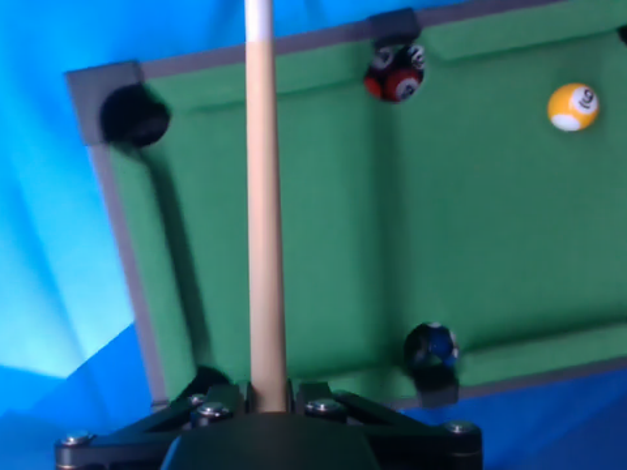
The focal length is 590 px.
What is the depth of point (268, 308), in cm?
17.0
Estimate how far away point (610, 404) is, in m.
0.451
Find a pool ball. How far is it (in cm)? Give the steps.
Location: (572, 103)
Edges: (573, 84), (573, 131)
Size in the image = 131 - 84 = 47 px
Real size ≈ 2.5 cm
Distance = focal length · real size / size in the image = 590 · 2.5 / 47 = 31.4 cm
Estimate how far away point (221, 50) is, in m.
0.312
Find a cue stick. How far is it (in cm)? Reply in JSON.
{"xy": [268, 354], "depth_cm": 16.7}
